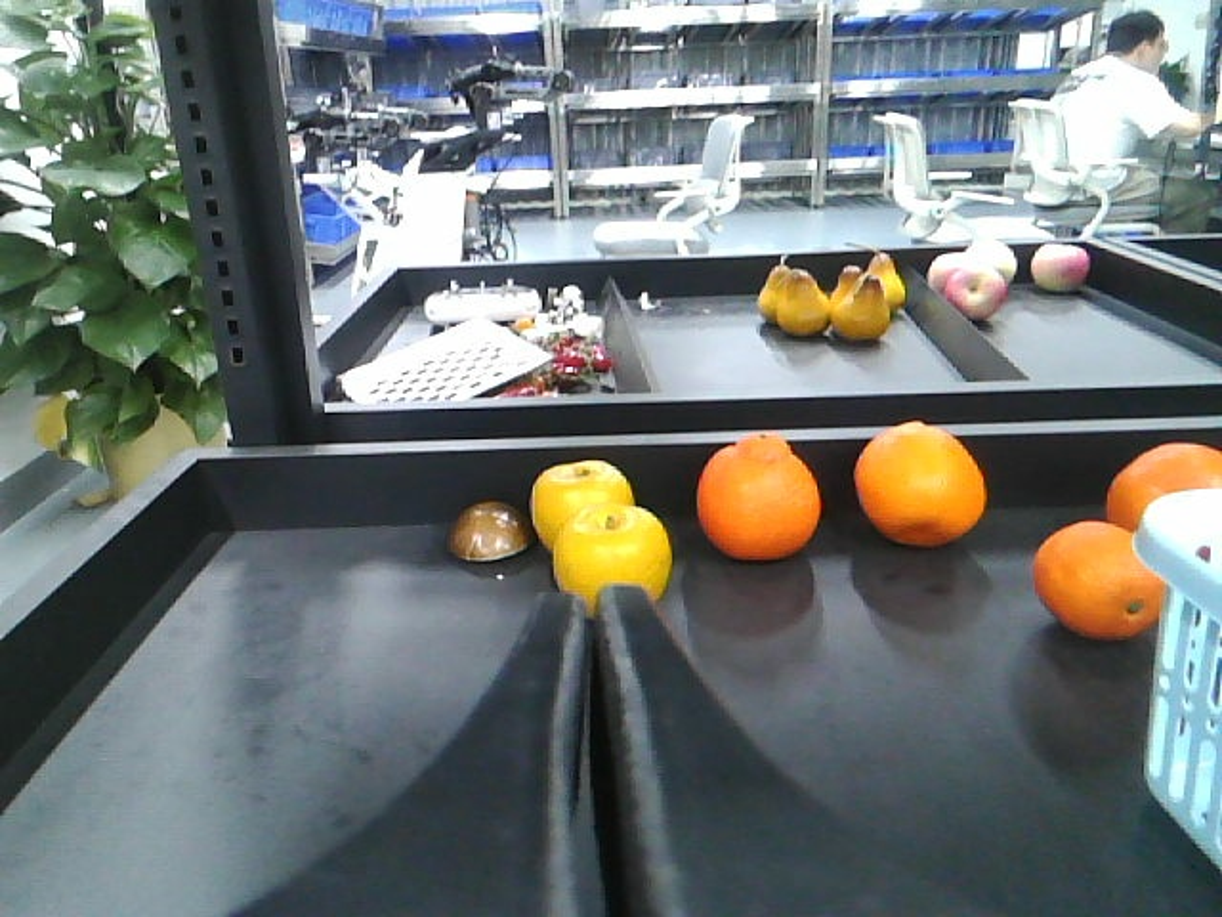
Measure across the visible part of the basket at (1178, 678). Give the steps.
True size ≈ 16.1 cm
Edge pixels: (1178, 493), (1178, 820)
Size in pixels = 820 - 493 = 327 px
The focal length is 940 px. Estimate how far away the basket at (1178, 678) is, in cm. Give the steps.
Distance = focal length × true size / size in pixels = 940 × 16.1 / 327 = 46.3 cm
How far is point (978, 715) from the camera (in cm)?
57.8
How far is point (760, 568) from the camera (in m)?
0.756
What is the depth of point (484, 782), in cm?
7.5
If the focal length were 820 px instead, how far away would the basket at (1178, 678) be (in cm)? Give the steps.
Distance = focal length × true size / size in pixels = 820 × 16.1 / 327 = 40.4 cm
